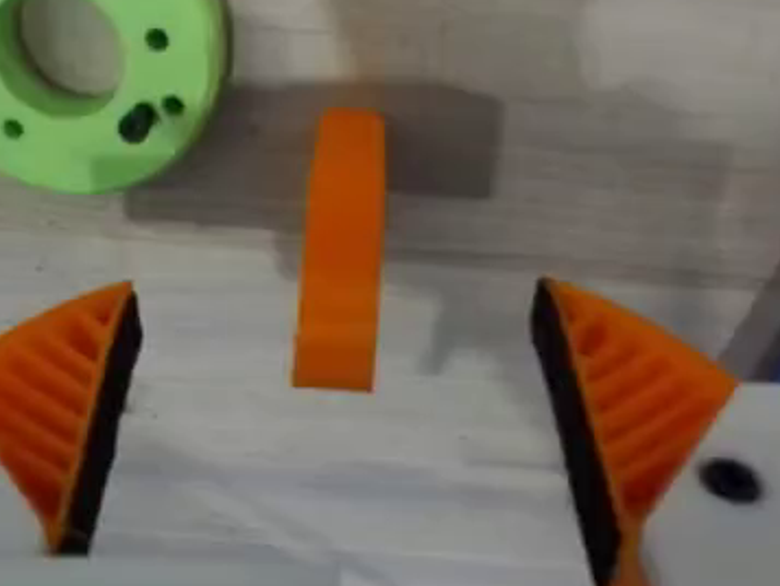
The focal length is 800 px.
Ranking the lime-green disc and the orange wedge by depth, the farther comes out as the lime-green disc.
